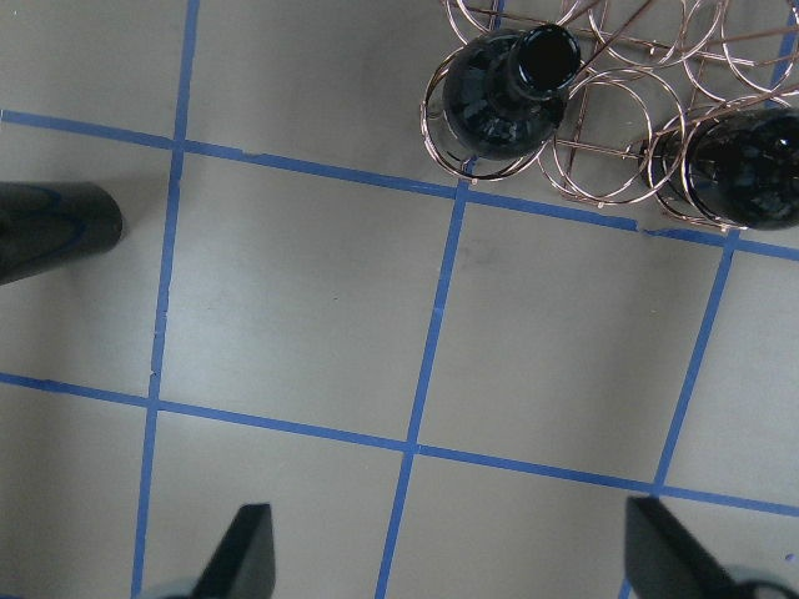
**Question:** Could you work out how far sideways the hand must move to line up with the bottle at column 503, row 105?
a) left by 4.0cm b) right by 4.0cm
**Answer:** b

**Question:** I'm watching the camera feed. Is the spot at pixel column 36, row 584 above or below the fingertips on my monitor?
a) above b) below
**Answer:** b

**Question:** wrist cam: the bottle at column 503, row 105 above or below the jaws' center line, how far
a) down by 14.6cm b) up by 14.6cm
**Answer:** b

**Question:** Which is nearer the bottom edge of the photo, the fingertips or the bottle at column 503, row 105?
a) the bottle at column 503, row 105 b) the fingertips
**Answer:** b

